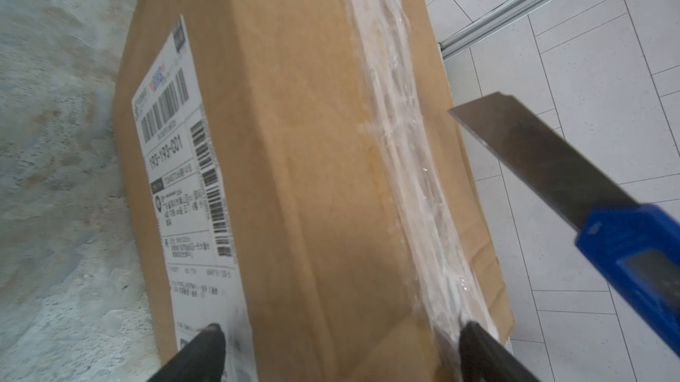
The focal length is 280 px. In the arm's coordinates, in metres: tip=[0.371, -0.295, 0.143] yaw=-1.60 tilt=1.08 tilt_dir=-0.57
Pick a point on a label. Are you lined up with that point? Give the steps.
Label: pixel (185, 175)
Where the gripper would land if it went straight down: (338, 338)
Offset right in the image ≈ -0.049 m
Offset up in the image ≈ 0.051 m
Image right, in the arm's axes = (cos(yaw), sin(yaw)) = (cos(-1.60), sin(-1.60)) = (-0.029, -1.000)
Image up, in the arm's axes = (-sin(yaw), cos(yaw)) = (1.000, -0.029)
Move = offset right × image right + offset up × image up = -0.049 × (-0.029, -1.000) + 0.051 × (1.000, -0.029) = (0.052, 0.048) m
Target = tip + move = (0.371, -0.295) + (0.052, 0.048) = (0.423, -0.247) m
Distance to move = √(0.052² + 0.048²) = 0.071 m
Lined up (within 0.02 m)? 0.071 ≥ 0.02, so no
